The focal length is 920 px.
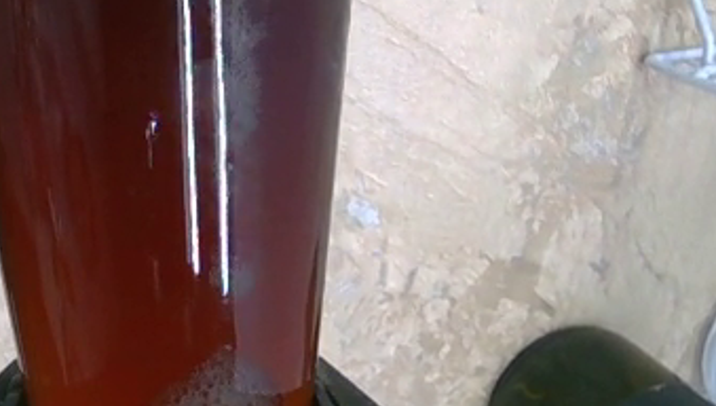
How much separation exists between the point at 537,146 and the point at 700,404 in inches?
4.27

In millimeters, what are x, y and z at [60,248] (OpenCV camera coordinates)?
(-34, 5, 101)

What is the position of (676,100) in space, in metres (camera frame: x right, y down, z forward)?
(0.121, -0.041, 0.382)

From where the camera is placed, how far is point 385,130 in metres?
0.324

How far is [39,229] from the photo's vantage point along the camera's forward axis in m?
0.102

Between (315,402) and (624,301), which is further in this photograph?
(624,301)

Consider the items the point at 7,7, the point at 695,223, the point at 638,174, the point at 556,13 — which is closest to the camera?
the point at 7,7

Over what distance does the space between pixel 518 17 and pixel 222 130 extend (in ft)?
0.811

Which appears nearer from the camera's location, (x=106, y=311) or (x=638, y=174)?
(x=106, y=311)

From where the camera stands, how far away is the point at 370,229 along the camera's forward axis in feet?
1.113

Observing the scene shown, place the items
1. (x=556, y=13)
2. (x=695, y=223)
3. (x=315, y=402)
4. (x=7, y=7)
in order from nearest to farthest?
1. (x=7, y=7)
2. (x=315, y=402)
3. (x=556, y=13)
4. (x=695, y=223)

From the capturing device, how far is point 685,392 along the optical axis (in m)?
0.369

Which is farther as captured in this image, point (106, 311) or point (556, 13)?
point (556, 13)

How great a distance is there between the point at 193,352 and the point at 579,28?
27.2cm

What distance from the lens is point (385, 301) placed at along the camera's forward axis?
35.7cm

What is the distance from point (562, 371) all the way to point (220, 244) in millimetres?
305

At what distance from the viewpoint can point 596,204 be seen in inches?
15.16

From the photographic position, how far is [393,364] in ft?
1.221

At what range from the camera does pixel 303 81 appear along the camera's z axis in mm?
105

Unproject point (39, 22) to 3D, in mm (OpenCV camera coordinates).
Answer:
(-35, -20, 95)

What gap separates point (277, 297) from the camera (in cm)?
10.8

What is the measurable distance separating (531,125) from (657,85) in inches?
2.24

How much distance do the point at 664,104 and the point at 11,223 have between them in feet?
1.047
